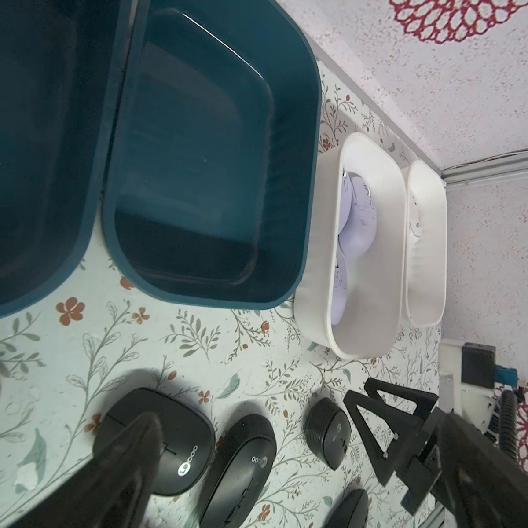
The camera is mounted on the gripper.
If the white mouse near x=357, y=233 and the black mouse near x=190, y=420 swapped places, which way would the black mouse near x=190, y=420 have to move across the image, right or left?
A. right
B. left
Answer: A.
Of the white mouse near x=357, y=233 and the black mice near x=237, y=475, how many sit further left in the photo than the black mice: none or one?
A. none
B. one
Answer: A.
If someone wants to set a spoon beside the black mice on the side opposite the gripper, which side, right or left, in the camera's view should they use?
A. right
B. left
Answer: B.
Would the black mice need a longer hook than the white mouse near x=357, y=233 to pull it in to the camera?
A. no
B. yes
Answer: A.
